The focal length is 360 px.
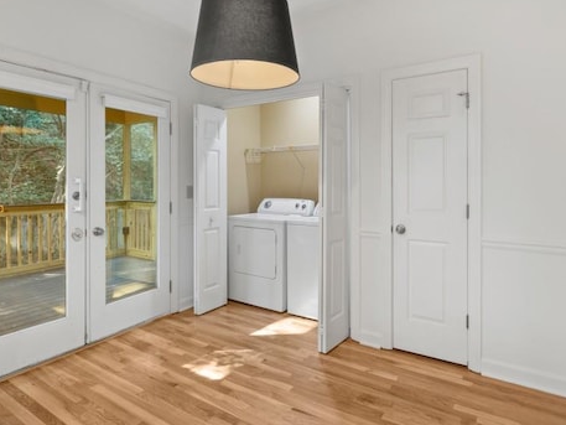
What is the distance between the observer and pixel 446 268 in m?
2.64

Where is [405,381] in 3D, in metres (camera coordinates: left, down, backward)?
(-0.82, 1.11, -2.44)

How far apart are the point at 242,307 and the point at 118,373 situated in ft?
4.94

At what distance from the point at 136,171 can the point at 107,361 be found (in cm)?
156

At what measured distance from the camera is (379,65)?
2816mm

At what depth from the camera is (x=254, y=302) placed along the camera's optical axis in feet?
12.9

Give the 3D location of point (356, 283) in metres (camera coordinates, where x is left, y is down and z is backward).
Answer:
(-0.62, 0.58, -3.06)

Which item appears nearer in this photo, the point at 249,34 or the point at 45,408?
the point at 249,34

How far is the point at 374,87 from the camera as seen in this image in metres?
2.85

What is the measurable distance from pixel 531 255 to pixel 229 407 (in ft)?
6.89

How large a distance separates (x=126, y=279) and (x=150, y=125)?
142cm

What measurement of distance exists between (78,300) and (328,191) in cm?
213

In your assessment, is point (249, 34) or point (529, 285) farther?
point (529, 285)

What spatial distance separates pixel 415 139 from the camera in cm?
269

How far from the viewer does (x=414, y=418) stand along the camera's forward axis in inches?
81.2

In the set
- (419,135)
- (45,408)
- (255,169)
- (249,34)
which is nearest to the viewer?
(249,34)

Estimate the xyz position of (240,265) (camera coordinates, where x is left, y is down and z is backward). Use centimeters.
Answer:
(45, 57, -401)

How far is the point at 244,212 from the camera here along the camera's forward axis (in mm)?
4852

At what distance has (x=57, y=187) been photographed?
2.76 metres

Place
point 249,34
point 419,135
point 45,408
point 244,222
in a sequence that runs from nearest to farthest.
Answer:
1. point 249,34
2. point 45,408
3. point 419,135
4. point 244,222

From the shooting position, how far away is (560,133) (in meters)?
2.17

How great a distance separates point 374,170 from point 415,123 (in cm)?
48

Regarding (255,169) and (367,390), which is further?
(255,169)
